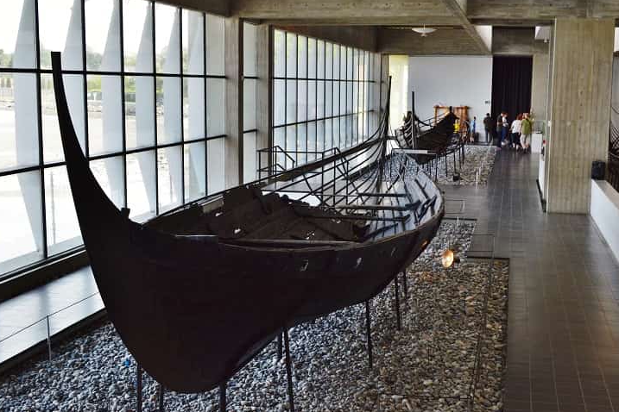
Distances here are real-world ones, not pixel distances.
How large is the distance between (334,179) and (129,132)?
3.22 metres

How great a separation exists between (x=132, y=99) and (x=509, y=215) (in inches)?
256

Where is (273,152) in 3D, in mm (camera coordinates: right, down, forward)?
(-747, -1097, 17341)

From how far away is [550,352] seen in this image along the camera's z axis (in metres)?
6.83

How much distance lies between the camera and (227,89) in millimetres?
15507

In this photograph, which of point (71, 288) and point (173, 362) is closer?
point (173, 362)

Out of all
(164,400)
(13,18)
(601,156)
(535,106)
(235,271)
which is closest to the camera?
(235,271)

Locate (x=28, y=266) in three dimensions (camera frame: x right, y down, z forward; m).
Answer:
(-3.18, 0.69, 9.59)

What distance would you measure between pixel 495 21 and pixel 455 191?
4.03 m

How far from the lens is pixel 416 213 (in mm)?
9246

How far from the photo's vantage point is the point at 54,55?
14.8 feet

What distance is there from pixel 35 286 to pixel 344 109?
18504 millimetres

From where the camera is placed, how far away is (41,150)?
9827mm

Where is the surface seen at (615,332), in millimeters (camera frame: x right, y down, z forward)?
(2737, 1130, 7384)

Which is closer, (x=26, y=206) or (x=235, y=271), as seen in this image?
(x=235, y=271)

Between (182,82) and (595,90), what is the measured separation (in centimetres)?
695

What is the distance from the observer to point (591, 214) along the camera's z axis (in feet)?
45.9

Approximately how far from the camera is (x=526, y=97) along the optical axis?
3603cm

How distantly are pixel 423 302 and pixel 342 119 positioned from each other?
18541 mm

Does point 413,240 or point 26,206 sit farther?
point 26,206

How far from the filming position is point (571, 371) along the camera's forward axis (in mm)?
6348

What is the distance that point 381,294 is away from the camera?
914 cm

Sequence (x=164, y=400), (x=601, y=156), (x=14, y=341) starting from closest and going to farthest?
(x=164, y=400), (x=14, y=341), (x=601, y=156)
